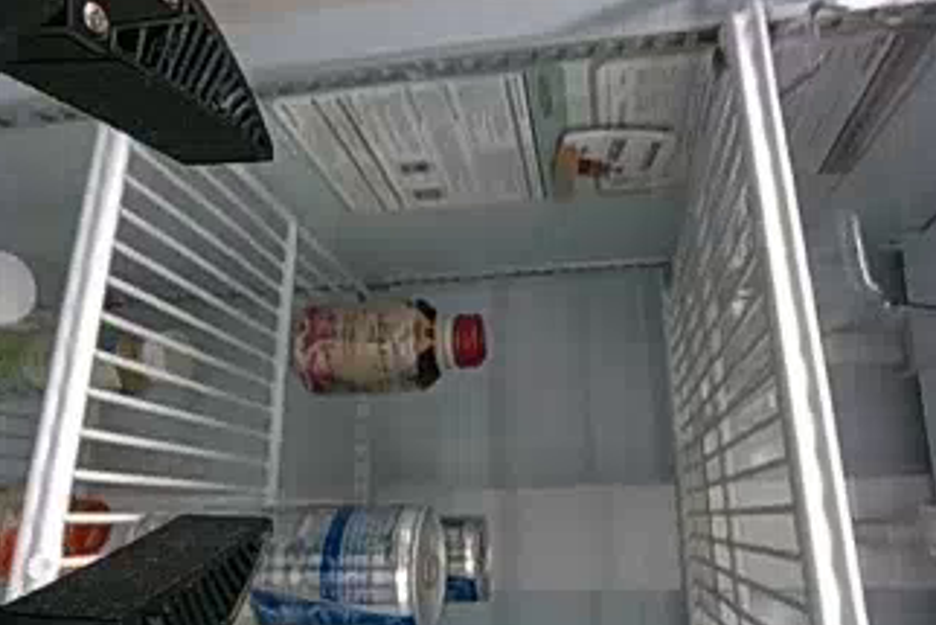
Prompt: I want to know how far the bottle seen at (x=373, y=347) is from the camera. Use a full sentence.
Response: The bottle seen at (x=373, y=347) sits 42.3 cm from the camera.

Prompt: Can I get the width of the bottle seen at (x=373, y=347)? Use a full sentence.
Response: Measured across, the bottle seen at (x=373, y=347) comes to 6.2 cm.

